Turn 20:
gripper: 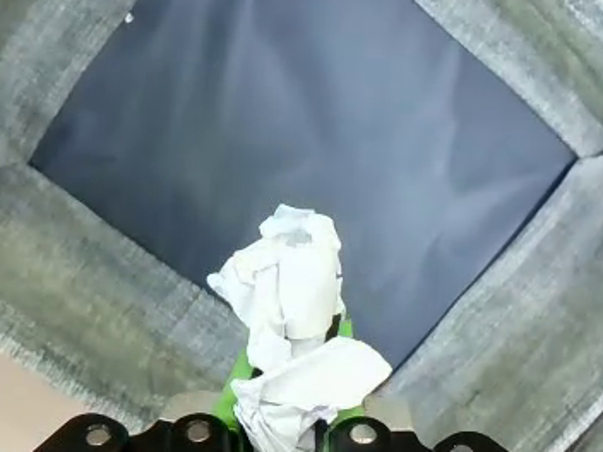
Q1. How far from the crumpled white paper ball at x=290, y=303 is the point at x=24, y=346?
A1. approximately 123 mm

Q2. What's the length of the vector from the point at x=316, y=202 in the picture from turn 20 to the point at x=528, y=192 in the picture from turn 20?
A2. approximately 103 mm

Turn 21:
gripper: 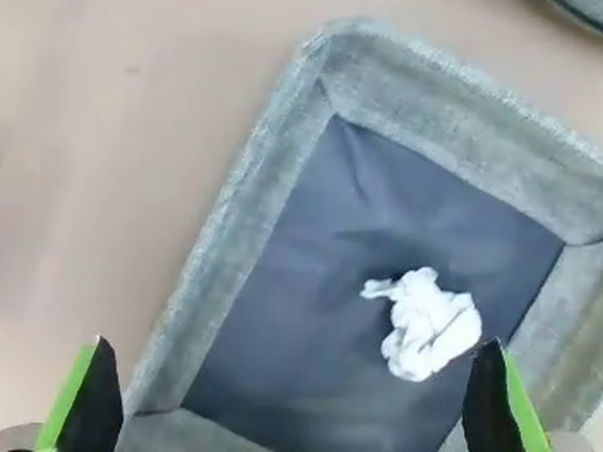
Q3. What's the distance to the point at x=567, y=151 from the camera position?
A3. approximately 283 mm

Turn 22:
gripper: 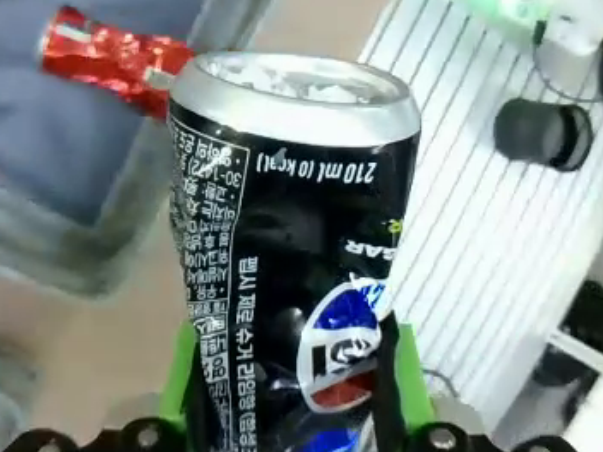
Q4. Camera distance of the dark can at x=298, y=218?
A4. approximately 111 mm

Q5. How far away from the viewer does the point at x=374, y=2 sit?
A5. approximately 511 mm

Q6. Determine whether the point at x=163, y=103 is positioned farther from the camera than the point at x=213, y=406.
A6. yep

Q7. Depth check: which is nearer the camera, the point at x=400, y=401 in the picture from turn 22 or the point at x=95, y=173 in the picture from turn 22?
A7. the point at x=400, y=401 in the picture from turn 22

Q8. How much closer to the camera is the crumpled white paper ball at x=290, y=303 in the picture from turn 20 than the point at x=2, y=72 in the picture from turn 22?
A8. 293 mm

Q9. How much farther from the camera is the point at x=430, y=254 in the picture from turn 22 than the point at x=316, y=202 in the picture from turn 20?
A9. 485 mm

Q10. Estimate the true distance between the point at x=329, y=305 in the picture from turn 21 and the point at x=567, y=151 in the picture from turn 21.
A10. approximately 159 mm

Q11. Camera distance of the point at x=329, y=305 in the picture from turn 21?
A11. approximately 359 mm

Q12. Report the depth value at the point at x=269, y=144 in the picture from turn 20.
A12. approximately 269 mm

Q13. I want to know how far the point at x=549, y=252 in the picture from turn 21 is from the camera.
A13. approximately 354 mm

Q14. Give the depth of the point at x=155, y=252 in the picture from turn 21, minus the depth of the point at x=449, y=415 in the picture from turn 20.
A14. 59 mm

